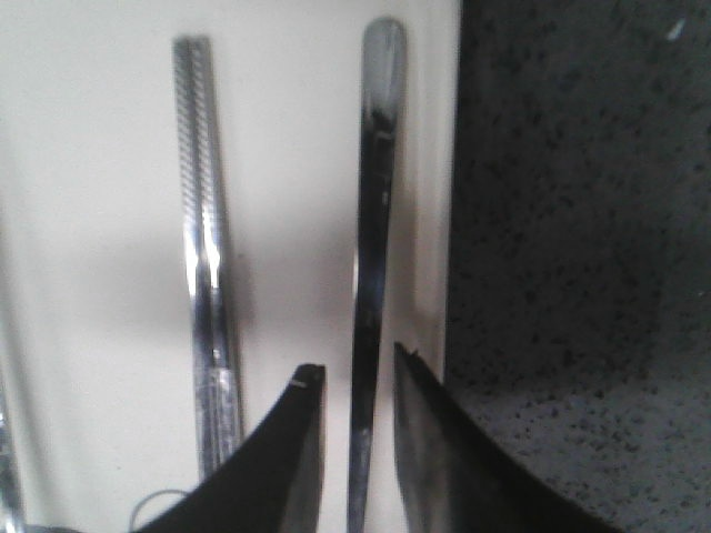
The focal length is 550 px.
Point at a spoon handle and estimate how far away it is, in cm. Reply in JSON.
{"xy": [378, 200], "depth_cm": 13.0}
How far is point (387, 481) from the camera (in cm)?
15.2
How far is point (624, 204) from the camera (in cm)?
13.2
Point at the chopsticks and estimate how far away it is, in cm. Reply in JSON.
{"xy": [206, 222], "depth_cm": 13.2}
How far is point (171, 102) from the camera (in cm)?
12.5
